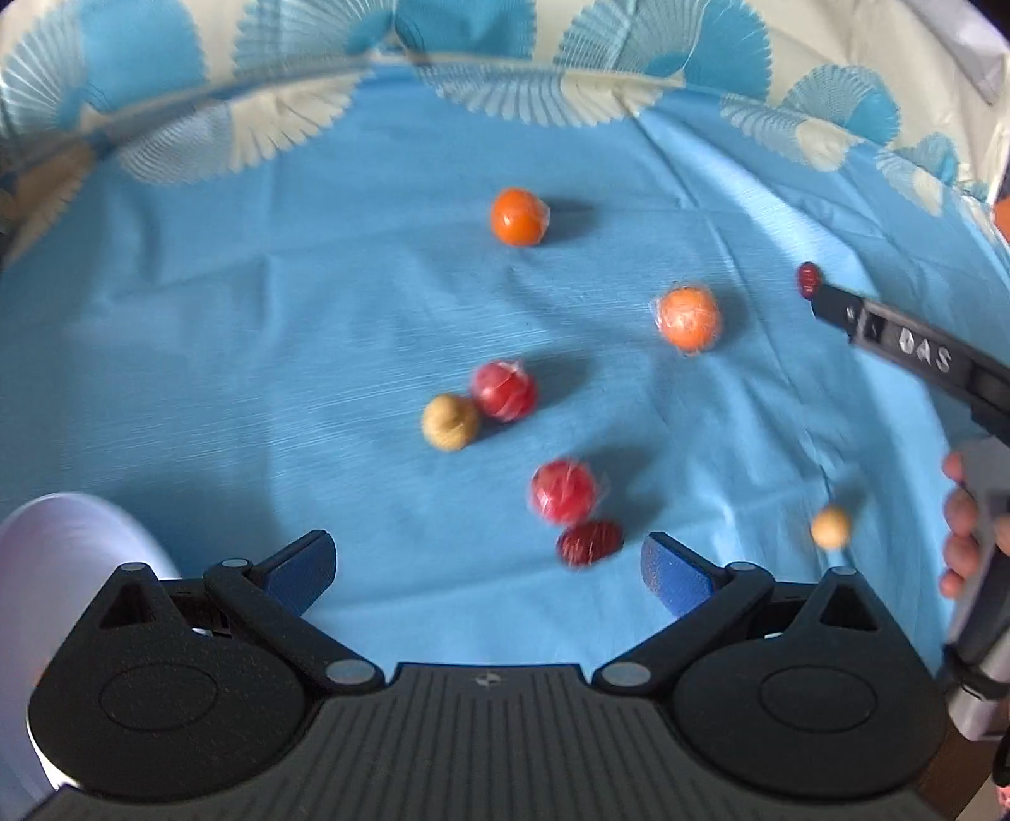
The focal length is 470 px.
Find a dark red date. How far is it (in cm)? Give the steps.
Pixel: (590, 544)
Edges: (558, 556), (621, 529)
Size in the image = sqrt((621 - 558)^2 + (556 - 529)^2) = 69 px
Real size ≈ 3.2 cm
Depth = focal length * real size / size in the image = 470 * 3.2 / 69 = 21.8 cm
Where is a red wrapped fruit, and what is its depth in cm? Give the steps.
Pixel: (563, 491)
Edges: (530, 493), (598, 493)
Size in the image = 598 - 530 = 68 px
Real size ≈ 3.1 cm
Depth = focal length * real size / size in the image = 470 * 3.1 / 68 = 21.4 cm
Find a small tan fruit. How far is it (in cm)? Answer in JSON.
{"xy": [831, 527], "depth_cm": 21.5}
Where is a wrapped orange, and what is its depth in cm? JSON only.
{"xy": [688, 319], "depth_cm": 24.5}
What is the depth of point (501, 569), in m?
0.209
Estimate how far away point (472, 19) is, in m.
0.304
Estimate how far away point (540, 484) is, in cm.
20.8
